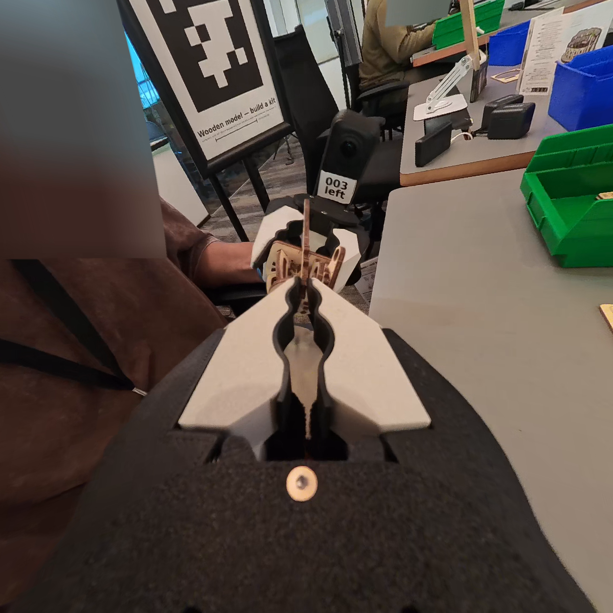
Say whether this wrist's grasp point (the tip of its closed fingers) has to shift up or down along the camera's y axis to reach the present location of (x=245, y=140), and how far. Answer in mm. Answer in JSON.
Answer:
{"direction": "up", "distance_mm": 309}

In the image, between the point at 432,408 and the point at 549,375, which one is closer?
the point at 432,408

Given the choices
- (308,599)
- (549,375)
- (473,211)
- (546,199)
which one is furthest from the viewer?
(473,211)

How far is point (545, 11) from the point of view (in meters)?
1.243

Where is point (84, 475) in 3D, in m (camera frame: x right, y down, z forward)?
(-0.190, 0.145, 0.221)

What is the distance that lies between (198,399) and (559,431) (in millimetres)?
316

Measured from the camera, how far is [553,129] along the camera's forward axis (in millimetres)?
589

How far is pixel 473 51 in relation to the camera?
2.443 ft

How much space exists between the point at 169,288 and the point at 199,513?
0.308 meters

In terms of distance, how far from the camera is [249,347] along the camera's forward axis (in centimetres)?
8.7

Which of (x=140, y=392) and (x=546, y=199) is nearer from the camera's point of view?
(x=140, y=392)

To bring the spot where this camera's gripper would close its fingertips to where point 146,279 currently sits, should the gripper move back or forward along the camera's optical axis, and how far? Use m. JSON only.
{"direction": "forward", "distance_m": 0.142}

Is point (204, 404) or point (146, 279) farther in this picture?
point (146, 279)

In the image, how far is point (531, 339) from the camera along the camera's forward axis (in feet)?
0.970

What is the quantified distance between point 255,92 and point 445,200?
0.433 meters

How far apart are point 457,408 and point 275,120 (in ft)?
2.050

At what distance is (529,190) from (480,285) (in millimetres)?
198

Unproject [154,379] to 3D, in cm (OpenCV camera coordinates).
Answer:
(-17.1, 8.2, 28.9)

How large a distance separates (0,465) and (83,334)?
0.344ft

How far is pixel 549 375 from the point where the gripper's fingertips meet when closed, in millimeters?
288

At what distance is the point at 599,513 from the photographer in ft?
0.631

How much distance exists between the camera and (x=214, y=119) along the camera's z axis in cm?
45.3

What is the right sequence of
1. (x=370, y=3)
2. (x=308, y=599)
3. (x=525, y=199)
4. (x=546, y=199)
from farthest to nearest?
1. (x=370, y=3)
2. (x=525, y=199)
3. (x=546, y=199)
4. (x=308, y=599)

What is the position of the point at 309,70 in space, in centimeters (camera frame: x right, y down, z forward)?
(1.2, -105.8, 115.4)

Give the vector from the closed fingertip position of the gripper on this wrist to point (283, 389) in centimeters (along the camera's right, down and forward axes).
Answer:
(-0.6, 3.9, -7.9)

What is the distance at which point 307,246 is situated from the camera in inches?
6.71

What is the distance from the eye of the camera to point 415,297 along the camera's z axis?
1.271 feet
